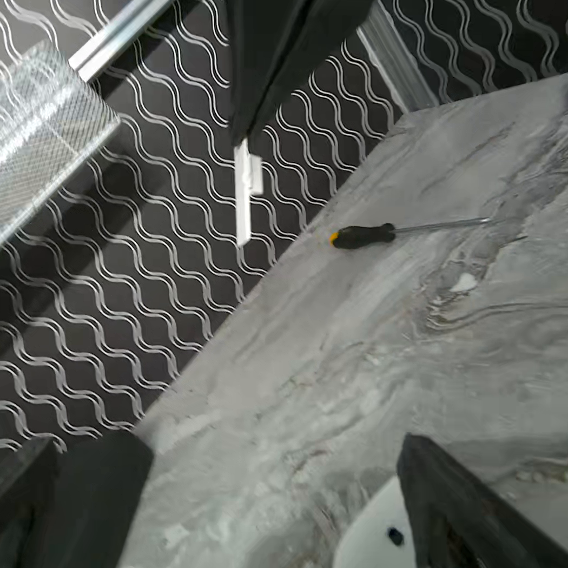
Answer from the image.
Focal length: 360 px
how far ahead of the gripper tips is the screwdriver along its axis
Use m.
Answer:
~0.361 meters
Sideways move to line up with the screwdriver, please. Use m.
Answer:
0.156 meters to the right
